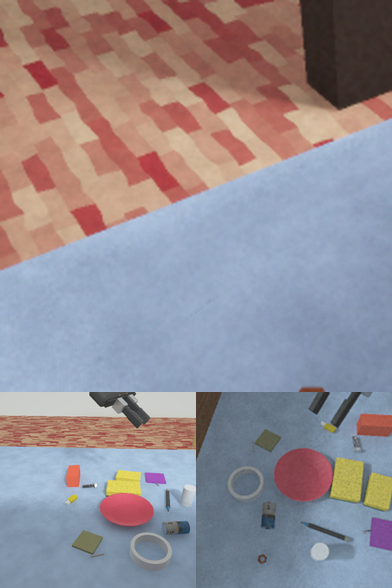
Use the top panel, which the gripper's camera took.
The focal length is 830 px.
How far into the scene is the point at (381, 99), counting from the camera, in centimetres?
205.0 cm
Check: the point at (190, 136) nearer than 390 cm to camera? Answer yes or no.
Yes
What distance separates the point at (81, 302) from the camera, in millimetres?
555 mm
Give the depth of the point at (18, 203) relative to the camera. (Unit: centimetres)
192.7 cm
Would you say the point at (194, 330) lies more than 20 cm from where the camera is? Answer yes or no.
Yes
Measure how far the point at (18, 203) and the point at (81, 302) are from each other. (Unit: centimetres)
140.7 cm
